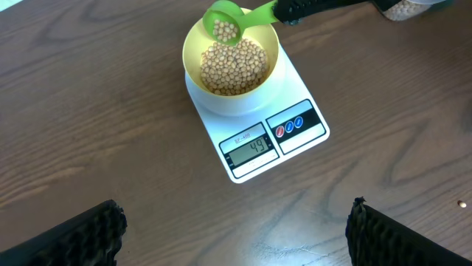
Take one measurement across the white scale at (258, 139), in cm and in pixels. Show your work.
Physical size ≈ 14.9 cm
Edges: (211, 138), (307, 90)
Size in pixels = sqrt((307 - 211)^2 + (138 - 90)^2) = 107 px
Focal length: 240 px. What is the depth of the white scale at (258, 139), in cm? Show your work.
Depth = focal length * physical size / size in pixels = 240 * 14.9 / 107 = 33.4 cm
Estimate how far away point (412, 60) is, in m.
0.352
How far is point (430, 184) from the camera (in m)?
0.315
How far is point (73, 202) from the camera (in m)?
0.352
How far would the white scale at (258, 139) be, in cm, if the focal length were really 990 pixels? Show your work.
Depth = focal length * physical size / size in pixels = 990 * 14.9 / 107 = 137.9 cm
